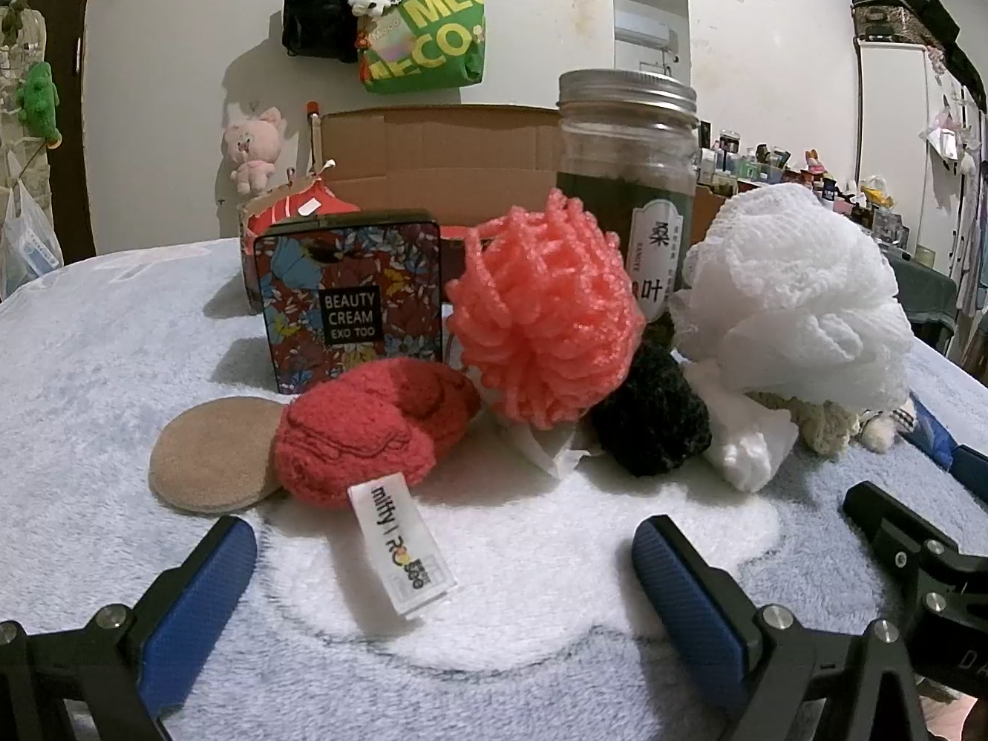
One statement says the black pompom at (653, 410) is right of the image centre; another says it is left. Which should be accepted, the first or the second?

The first.

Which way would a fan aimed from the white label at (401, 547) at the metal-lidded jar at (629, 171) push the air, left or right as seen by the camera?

Right.

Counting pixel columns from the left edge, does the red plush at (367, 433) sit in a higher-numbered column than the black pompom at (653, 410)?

No.

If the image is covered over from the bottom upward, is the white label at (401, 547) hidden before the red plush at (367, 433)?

Yes.

